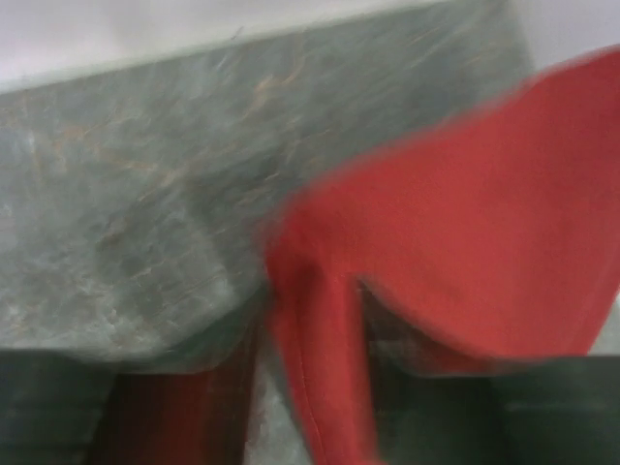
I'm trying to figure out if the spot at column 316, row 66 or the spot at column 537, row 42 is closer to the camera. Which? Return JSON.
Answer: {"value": "spot at column 316, row 66"}
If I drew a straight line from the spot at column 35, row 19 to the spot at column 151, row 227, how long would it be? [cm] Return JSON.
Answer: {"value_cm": 15.0}
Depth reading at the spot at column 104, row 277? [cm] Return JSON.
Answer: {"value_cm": 26.9}
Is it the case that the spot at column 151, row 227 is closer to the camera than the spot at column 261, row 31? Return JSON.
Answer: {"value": true}
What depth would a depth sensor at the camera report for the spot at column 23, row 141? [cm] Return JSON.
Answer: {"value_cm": 25.1}
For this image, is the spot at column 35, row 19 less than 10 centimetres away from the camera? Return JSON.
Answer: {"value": false}
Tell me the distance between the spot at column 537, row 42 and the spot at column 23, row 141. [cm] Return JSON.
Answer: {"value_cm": 68.8}
